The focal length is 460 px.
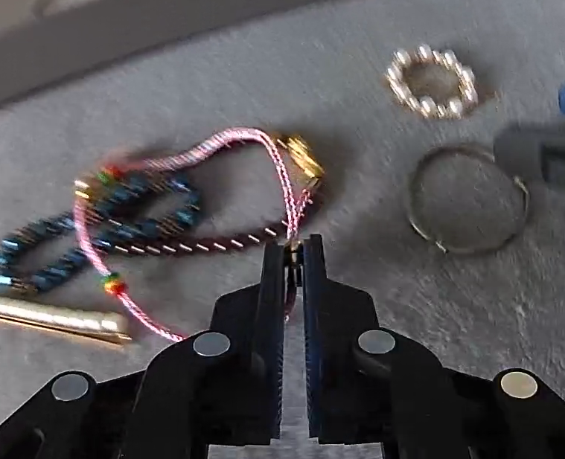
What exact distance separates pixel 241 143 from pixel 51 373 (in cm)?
10.4

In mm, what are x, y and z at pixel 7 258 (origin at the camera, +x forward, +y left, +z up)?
(138, 94, -14)

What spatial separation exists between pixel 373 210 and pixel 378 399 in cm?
8.9

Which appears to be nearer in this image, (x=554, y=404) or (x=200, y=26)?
(x=554, y=404)

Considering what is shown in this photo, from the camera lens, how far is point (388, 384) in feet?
0.23

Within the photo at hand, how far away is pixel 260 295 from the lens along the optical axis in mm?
93

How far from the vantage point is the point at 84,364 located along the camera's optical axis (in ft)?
0.40

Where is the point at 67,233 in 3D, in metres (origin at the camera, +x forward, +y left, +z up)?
(0.148, 0.075, -0.004)

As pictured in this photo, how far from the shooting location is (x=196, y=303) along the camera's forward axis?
13.5 centimetres

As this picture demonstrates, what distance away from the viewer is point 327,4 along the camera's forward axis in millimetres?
214

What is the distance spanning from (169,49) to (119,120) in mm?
48

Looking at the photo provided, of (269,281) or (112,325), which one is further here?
(112,325)

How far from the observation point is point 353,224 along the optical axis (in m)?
0.15

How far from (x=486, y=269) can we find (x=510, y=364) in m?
0.03

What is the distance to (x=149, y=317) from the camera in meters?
0.13

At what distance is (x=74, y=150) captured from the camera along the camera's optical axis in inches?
6.54

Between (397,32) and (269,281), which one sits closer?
(269,281)

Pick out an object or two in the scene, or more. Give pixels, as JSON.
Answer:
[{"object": "dark red beaded bracelet", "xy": [192, 246]}, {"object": "pink cord", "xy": [222, 140]}]
